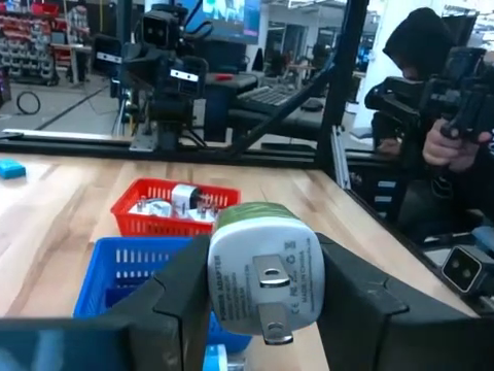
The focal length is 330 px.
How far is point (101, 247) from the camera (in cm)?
32.4
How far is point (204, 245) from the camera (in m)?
0.094
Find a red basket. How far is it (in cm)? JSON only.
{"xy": [137, 225], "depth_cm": 38.5}
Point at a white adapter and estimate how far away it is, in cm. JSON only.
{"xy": [265, 262], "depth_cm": 8.1}
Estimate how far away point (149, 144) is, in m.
0.736
